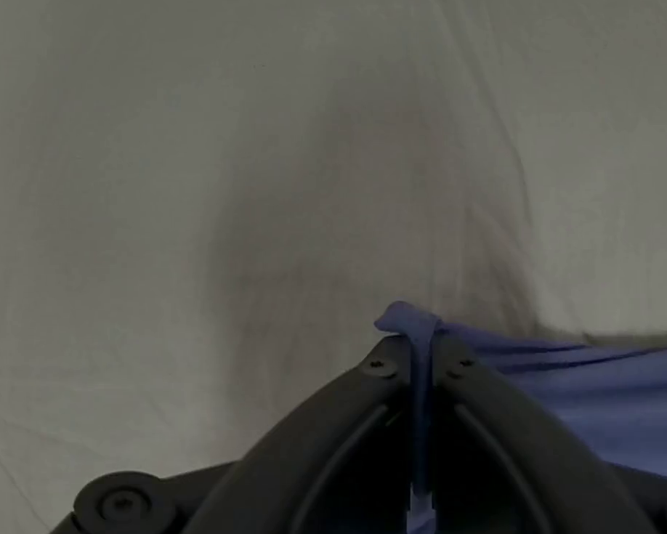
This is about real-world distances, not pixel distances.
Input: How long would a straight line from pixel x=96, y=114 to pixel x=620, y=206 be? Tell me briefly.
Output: About 10.3in.
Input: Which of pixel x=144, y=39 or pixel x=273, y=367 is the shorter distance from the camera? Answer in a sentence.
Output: The closer one is pixel x=273, y=367.
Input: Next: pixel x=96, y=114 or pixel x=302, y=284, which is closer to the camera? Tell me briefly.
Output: Pixel x=302, y=284, I think.
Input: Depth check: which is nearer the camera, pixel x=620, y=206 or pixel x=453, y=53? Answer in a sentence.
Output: It looks like pixel x=620, y=206 is nearer.
